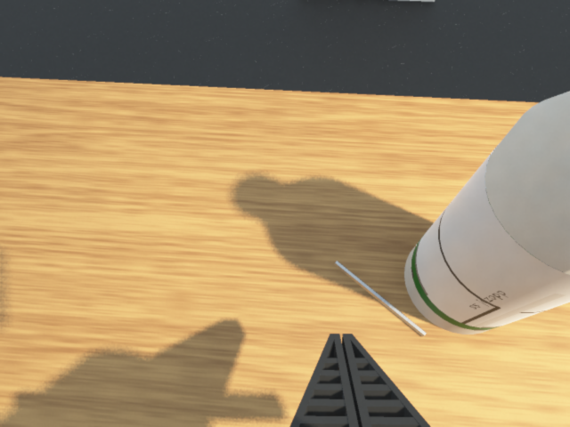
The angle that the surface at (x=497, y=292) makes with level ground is 90 deg.
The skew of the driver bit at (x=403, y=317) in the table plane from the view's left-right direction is 42 deg.
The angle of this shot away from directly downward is 27 deg.
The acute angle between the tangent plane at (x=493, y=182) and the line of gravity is 0 deg.
